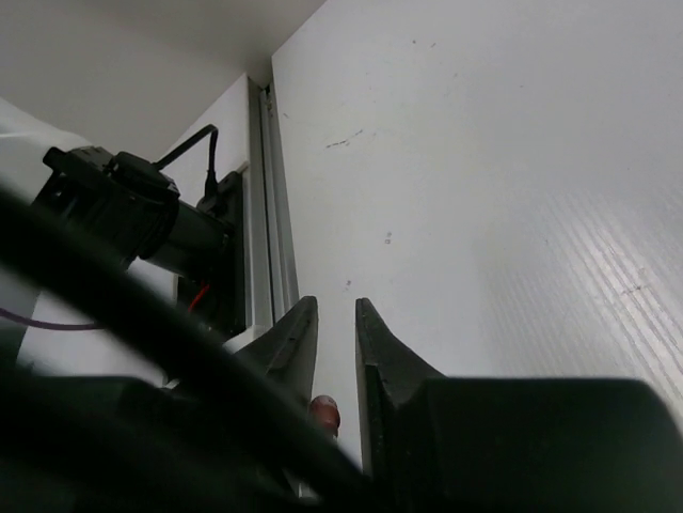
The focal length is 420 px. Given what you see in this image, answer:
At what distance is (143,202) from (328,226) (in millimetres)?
139

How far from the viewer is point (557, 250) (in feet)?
0.669

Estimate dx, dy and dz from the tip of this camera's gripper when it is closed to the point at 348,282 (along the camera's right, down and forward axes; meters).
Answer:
(0.004, 0.001, 0.138)

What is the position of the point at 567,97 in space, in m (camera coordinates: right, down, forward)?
(0.123, -0.089, 0.237)

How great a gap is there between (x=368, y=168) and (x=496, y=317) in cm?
16.4

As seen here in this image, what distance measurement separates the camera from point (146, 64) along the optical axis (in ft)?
1.770

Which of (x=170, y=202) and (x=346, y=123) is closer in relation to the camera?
(x=170, y=202)

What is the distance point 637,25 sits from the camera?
228 mm

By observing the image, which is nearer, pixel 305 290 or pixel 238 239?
pixel 305 290

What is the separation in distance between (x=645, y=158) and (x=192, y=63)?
1.764 ft

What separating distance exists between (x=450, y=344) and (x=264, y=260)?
0.656ft

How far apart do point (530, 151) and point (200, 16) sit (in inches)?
18.02

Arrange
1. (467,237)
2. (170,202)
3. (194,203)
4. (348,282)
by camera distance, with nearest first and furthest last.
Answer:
1. (467,237)
2. (348,282)
3. (170,202)
4. (194,203)

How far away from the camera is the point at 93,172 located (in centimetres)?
28.9

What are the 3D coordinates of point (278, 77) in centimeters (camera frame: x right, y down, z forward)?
(-9.0, -21.6, 51.3)

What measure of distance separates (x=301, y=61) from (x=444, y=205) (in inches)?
12.72

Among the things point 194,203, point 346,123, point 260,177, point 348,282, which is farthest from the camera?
point 194,203

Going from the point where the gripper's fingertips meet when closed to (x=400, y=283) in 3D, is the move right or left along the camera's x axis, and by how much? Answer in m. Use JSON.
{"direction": "right", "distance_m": 0.036}

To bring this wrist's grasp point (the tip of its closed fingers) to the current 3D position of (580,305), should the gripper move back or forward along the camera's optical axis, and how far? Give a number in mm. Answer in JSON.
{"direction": "forward", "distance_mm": 38}

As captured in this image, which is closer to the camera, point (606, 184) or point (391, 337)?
point (391, 337)

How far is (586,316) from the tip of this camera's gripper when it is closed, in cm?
11.5

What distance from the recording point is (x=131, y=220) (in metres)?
0.311

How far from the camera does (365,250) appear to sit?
0.289m

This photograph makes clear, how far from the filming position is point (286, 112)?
457 mm

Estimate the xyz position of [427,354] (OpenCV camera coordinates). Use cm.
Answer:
(4.1, 5.4, 22.5)

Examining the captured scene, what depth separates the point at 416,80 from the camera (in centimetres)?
33.3

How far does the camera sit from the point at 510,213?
0.229 metres
